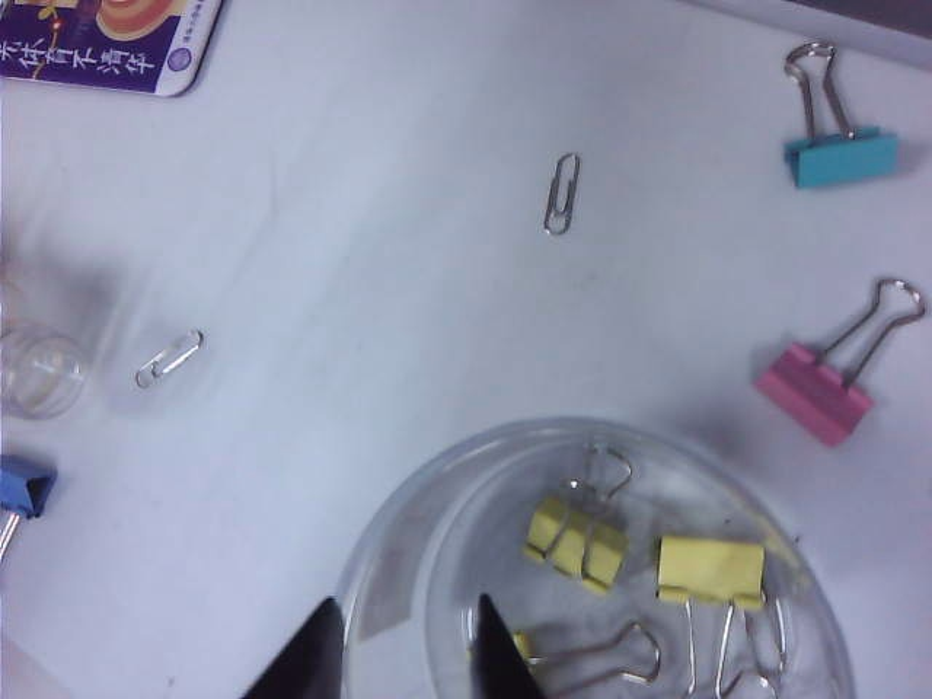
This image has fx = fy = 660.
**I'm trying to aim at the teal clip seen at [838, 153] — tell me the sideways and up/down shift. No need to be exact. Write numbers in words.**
Eleven centimetres right, three centimetres up

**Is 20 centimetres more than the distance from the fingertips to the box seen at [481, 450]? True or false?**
True

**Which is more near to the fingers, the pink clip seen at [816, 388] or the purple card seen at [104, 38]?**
The pink clip

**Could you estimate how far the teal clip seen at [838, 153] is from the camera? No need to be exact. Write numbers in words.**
Eighteen centimetres

